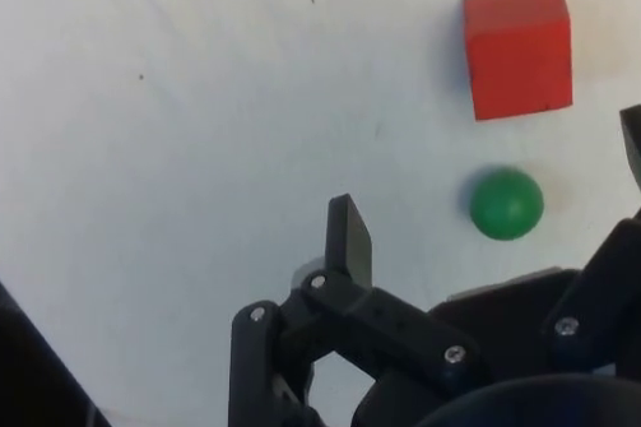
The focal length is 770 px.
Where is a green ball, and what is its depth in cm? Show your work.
Location: (506, 200)
Edge pixels: (480, 231), (532, 179)
Apparent span = √((532 - 480)² + (231 - 179)²) = 74 px
True span ≈ 4.2 cm
Distance from the camera = focal length × true span / apparent span = 770 × 4.2 / 74 = 43.7 cm
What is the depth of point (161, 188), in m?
0.500
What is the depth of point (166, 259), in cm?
54.1
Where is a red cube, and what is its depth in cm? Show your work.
Location: (516, 27)
Edge pixels: (466, 57), (570, 42)
Apparent span = √((570 - 466)² + (57 - 42)²) = 105 px
True span ≈ 4.9 cm
Distance from the camera = focal length × true span / apparent span = 770 × 4.9 / 105 = 35.9 cm
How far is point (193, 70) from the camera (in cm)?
44.4
